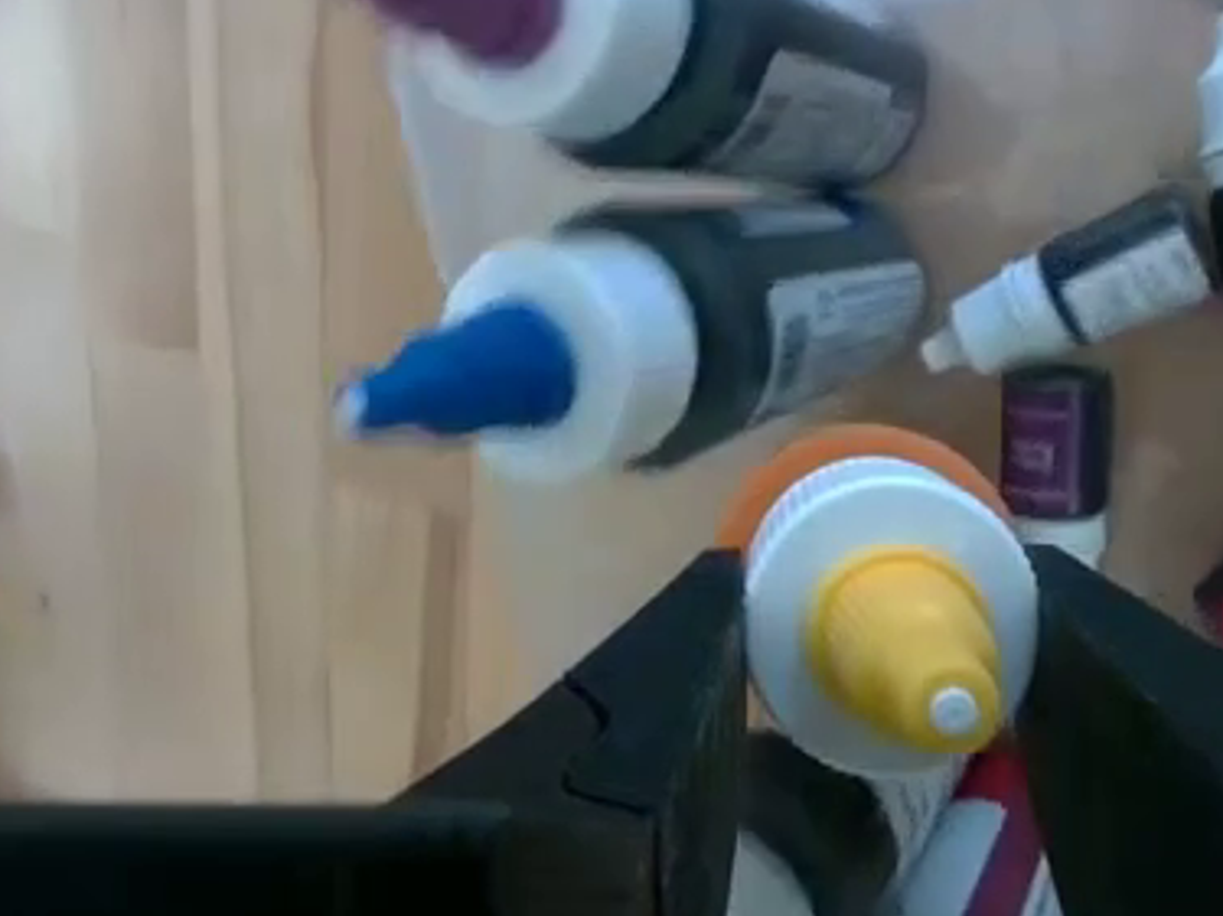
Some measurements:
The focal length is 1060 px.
A string stretched from the food coloring bottle near (621, 30) to the yellow cap near (905, 650) would measure 3 in.
When the food coloring bottle near (621, 30) and the yellow cap near (905, 650) are compared by distance to the camera, the closer is the yellow cap.
